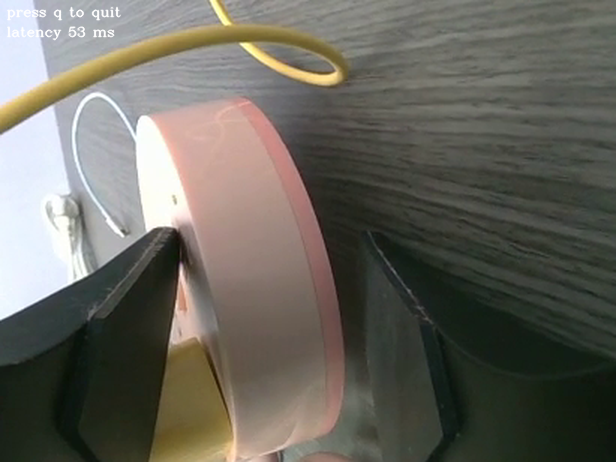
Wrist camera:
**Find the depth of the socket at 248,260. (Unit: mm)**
122 mm

